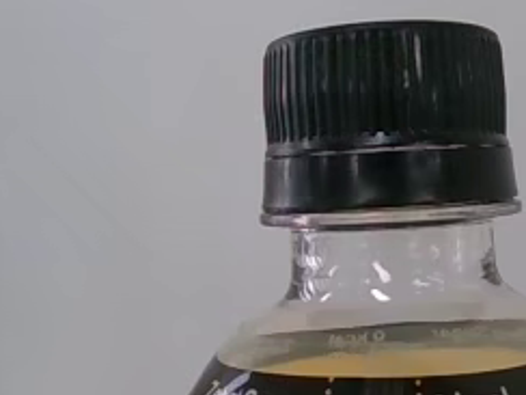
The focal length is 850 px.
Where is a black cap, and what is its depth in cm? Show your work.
Location: (376, 115)
Opposite edges: (381, 22), (390, 207)
Size in the image = sqrt((390 - 381)^2 + (207 - 22)^2) = 185 px
Actual size ≈ 2.2 cm
Distance from the camera = focal length * actual size / size in the image = 850 * 2.2 / 185 = 10.1 cm
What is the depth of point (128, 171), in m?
0.522
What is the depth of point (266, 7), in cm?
43.4
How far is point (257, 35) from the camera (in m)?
0.443
